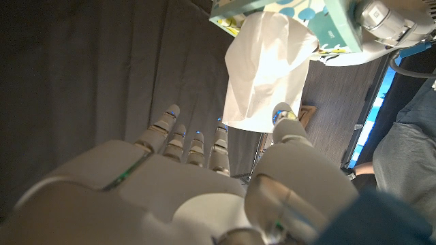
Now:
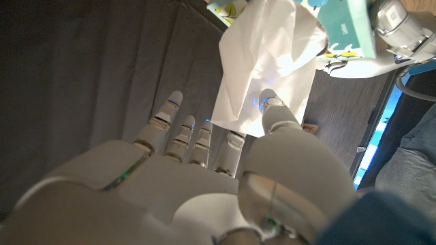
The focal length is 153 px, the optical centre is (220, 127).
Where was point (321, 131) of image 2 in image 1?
[319, 112]
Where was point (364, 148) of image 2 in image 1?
[362, 125]
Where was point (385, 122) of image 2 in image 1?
[382, 98]
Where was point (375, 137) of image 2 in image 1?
[372, 113]
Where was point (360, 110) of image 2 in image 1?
[357, 88]
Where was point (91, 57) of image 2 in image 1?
[87, 57]
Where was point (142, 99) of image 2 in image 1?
[141, 95]
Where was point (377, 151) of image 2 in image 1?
[374, 126]
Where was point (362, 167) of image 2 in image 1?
[359, 144]
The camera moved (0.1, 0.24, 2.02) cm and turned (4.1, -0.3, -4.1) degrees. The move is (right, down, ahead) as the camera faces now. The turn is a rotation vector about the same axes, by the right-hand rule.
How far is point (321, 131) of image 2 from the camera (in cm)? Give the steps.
Same point in image 1: (319, 112)
Lens distortion: small
Without the rotation = (319, 112) rotated by (-4.1, 0.3, 4.1) degrees = (320, 130)
Disparity in x = 320 - 321 = -1 px, too small to triangulate
Estimated depth ≈ 179.3 cm
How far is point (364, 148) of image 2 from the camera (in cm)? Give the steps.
Same point in image 1: (362, 125)
Lens distortion: small
Without the rotation = (362, 125) rotated by (-4.1, 0.3, 4.1) degrees = (363, 146)
Disparity in y = 146 - 148 = -2 px, too small to triangulate
Estimated depth ≈ 195.6 cm
